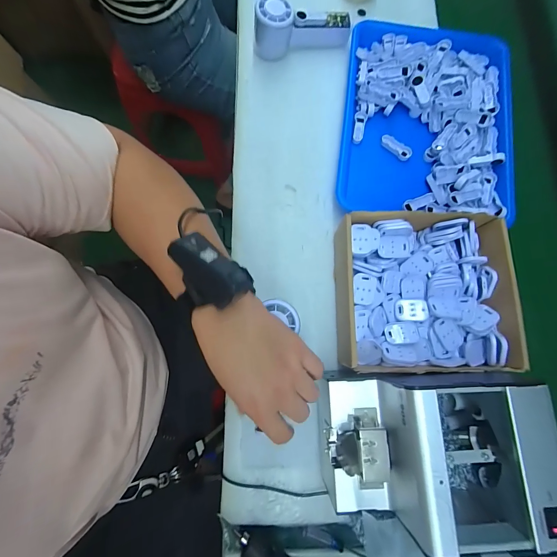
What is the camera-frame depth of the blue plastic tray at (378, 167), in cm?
43.0
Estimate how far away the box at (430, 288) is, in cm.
35.9
